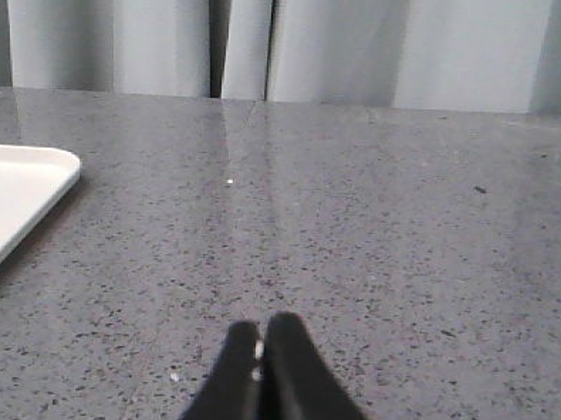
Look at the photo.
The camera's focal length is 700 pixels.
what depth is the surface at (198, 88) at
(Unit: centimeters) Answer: It's roughly 64.6 cm from the lens.
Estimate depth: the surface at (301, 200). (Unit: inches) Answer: Roughly 16.9 in.
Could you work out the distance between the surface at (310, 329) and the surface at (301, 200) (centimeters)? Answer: It comes to 14.0 cm.
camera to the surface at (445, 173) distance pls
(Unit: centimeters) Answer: It's roughly 48.5 cm from the lens.
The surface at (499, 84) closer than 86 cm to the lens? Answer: yes
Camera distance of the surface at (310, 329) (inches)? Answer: Depth: 11.9 in.
